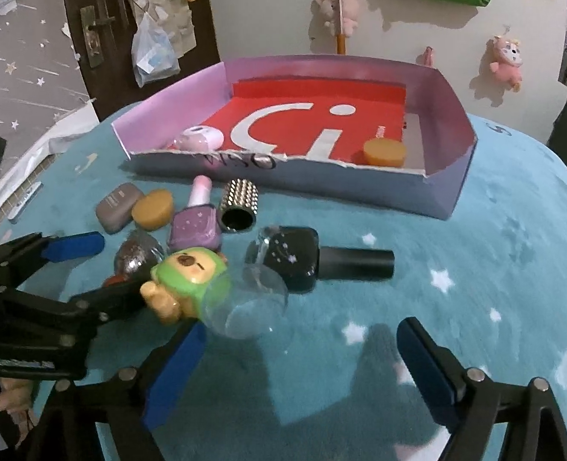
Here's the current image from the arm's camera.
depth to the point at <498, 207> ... 16.5 centimeters
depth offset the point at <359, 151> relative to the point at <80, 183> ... -6.5 centimeters
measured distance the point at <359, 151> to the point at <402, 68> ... 16.1 centimeters
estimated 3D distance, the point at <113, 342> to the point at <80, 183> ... 28.4 centimeters
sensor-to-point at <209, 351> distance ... 12.4 centimeters
